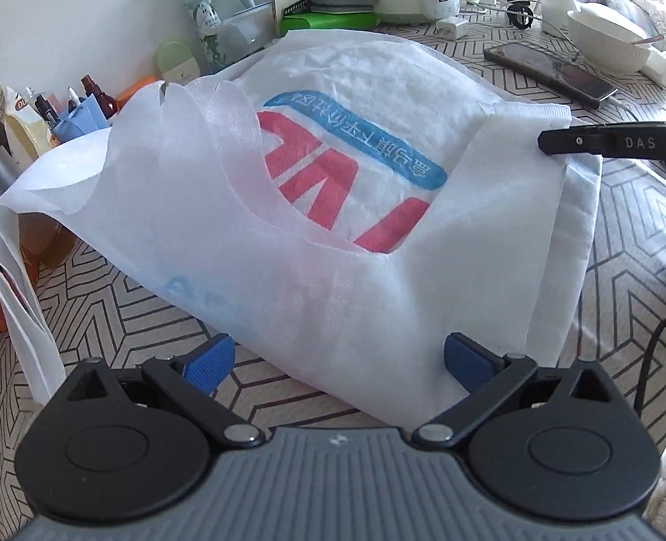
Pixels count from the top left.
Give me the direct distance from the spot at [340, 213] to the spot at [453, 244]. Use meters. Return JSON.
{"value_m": 0.074}

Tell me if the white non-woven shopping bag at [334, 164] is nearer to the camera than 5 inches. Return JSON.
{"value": false}

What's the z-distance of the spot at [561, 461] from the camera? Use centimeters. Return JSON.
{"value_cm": 4.4}

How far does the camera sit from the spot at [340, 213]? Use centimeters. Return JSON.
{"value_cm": 20.2}

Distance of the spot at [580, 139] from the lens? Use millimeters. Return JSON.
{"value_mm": 153}

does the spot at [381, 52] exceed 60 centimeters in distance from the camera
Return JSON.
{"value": false}

